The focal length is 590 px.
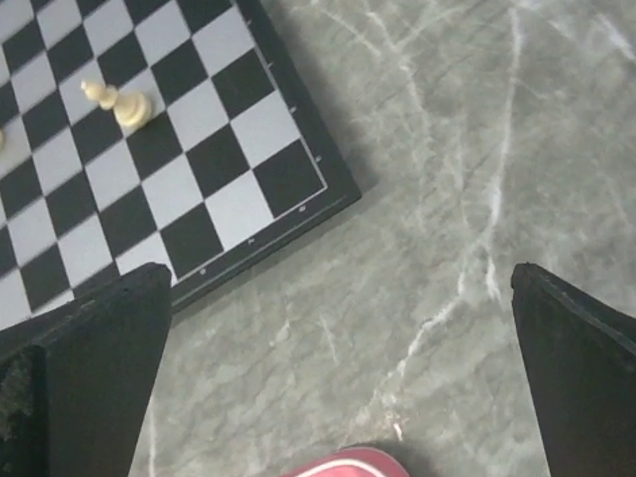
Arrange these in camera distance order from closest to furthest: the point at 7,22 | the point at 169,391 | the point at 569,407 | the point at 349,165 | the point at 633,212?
the point at 569,407, the point at 633,212, the point at 349,165, the point at 169,391, the point at 7,22

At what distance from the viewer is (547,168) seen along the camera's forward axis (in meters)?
0.297

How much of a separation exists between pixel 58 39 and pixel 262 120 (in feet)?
0.629

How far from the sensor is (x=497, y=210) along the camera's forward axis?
0.304 m

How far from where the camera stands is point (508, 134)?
1.010 feet

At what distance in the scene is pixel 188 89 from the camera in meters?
0.375

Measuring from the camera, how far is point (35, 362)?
0.093 m

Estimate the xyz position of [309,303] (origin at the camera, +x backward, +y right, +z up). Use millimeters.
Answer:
(-340, -4, -37)

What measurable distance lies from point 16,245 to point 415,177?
0.903ft

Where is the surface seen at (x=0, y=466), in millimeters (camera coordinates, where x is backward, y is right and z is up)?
(-86, -44, -31)

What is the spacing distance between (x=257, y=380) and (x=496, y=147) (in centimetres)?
18.8

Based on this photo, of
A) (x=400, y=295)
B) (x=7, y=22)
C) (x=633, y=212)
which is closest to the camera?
(x=633, y=212)

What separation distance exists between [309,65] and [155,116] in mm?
105

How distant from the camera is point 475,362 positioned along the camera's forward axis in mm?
297

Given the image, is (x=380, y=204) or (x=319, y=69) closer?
(x=380, y=204)

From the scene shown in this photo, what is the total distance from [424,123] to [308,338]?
0.139 m

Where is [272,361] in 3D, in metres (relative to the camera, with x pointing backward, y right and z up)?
(-0.344, -0.026, -0.070)

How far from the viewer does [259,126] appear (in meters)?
0.349

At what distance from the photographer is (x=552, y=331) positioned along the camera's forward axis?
11.6 centimetres

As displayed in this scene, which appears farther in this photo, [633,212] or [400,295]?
[400,295]

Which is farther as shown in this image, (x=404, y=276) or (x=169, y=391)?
(x=169, y=391)

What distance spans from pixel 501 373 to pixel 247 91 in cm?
21.7

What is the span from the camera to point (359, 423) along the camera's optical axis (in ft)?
1.039
